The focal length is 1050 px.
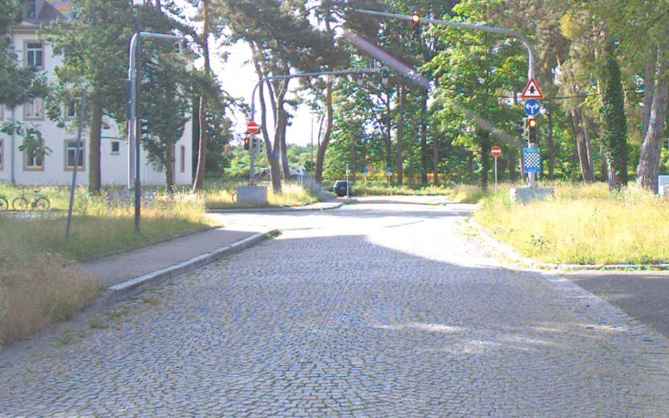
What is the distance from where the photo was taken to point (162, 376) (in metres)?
8.59

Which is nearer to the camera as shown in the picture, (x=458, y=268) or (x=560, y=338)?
(x=560, y=338)

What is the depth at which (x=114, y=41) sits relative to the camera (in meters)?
52.0

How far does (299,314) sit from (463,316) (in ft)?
5.97

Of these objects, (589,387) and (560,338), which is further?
(560,338)

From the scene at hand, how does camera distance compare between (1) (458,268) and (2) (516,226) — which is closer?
(1) (458,268)

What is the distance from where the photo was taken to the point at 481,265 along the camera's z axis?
726 inches

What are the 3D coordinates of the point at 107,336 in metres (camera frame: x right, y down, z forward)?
(-2.28, 1.22, 10.95)

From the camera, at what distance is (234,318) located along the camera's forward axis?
465 inches

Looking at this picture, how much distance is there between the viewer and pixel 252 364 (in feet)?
29.2

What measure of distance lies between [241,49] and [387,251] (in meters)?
35.6

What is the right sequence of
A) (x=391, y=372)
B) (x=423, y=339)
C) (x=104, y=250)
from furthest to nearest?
(x=104, y=250), (x=423, y=339), (x=391, y=372)

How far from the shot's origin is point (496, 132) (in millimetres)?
71209

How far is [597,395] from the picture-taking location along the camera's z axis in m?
7.49

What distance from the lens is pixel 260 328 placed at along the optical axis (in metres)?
10.8

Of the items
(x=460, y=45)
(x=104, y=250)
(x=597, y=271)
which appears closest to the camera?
(x=597, y=271)

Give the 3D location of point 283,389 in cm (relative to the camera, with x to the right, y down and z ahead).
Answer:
(-36, 125, 781)

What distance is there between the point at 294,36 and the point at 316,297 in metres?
45.9

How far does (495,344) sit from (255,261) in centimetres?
1141

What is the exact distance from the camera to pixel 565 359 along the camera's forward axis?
8920mm

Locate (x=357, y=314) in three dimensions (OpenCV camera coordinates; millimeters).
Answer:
(265, 1105, 11705)

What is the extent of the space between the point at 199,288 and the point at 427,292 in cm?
346

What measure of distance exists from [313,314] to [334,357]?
117 inches
